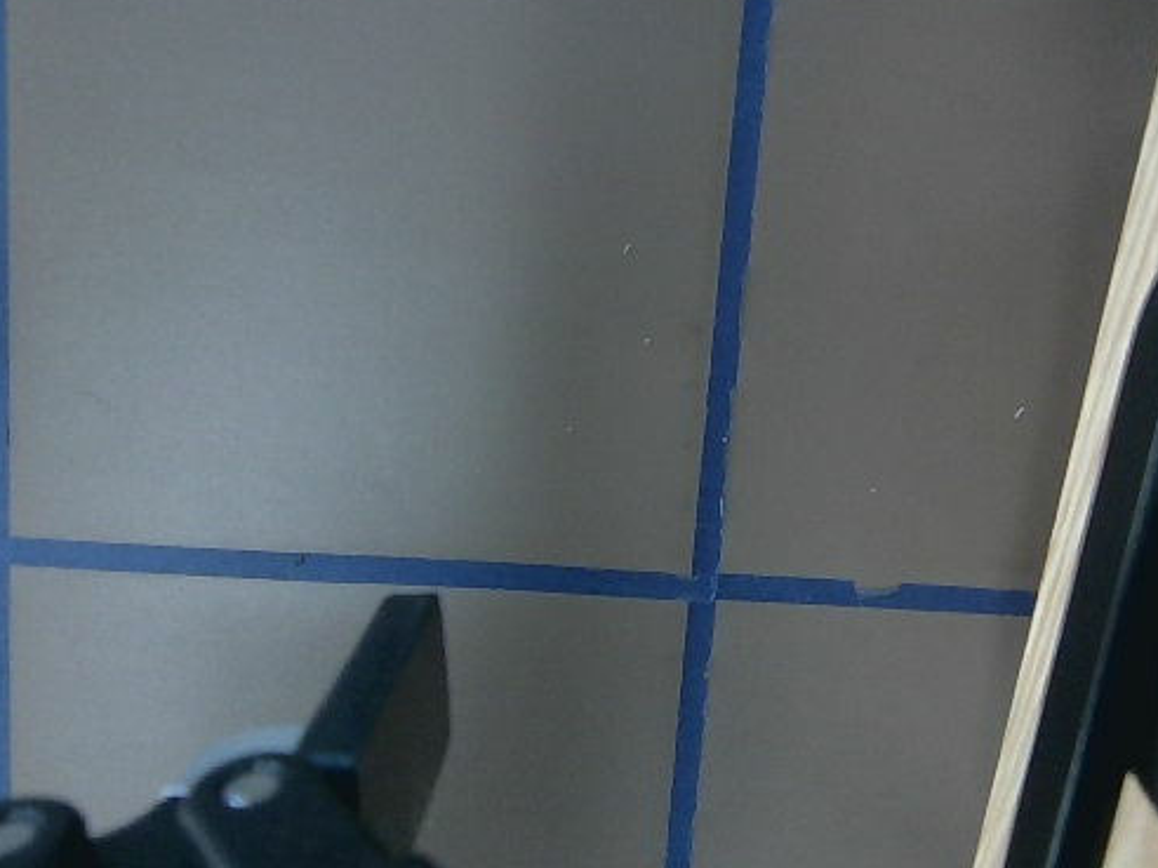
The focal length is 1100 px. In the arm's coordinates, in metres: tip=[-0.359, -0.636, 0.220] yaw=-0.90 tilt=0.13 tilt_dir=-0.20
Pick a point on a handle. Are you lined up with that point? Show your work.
Handle: at (1135, 504)
Spot straight below the gripper: (681, 391)
Gap right in the picture ≈ 0.036 m
Gap up in the picture ≈ 0.025 m (measured parallel to the ground, though from here the point appears below the landing spot)
Picture right, in the arm's axes = (cos(yaw), sin(yaw)) = (cos(-0.90), sin(-0.90)) = (0.622, -0.783)
Picture up, in the arm's axes = (-sin(yaw), cos(yaw)) = (0.783, 0.622)
Move = gap right × picture right + gap up × picture up = 0.036 × (0.622, -0.783) + 0.025 × (0.783, 0.622) = (0.042, -0.013) m
New position = tip + move = (-0.359, -0.636) + (0.042, -0.013) = (-0.317, -0.649) m
Distance to move = √(0.042² + (-0.013)²) = 0.044 m
Lined up (within 0.02 m)? 0.044 ≥ 0.02, so no
